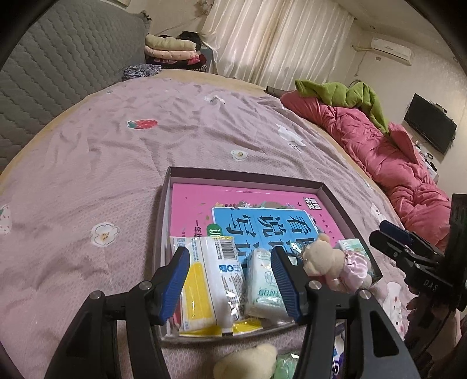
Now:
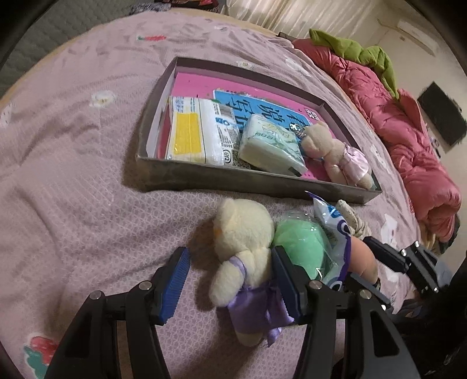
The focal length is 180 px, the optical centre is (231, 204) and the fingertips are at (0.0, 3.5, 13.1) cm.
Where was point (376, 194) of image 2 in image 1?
[376, 281]
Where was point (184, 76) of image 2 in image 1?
[180, 189]
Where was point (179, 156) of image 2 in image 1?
[193, 322]
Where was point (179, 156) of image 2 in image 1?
[194, 323]
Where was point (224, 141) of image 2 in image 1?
[230, 297]
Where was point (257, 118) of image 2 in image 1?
[259, 259]
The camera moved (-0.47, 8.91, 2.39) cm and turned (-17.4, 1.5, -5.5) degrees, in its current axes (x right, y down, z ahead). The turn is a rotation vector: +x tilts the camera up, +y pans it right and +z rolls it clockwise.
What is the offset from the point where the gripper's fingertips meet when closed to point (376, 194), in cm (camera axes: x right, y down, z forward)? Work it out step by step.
In image 1: (376, 281)
Lens distortion: too large to triangulate
Estimated depth ≈ 19.3 cm
Right of the camera ≈ 20.4 cm
Down from the camera ≈ -1.4 cm
Offset = (right, down, depth) - fingertips = (20.4, -1.4, 19.3) - (0.0, 3.5, 13.1) = (20.4, -4.9, 6.2) cm
Would closing now pinch that exact spot? no
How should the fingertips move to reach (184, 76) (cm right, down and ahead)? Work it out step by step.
In image 1: (180, 189)
Lens distortion: too large to triangulate
Estimated depth ≈ 21.4 cm
Right of the camera ≈ -7.2 cm
Down from the camera ≈ -19.4 cm
Offset = (right, down, depth) - fingertips = (-7.2, -19.4, 21.4) - (0.0, 3.5, 13.1) = (-7.2, -22.9, 8.3) cm
Would closing now pinch that exact spot? no
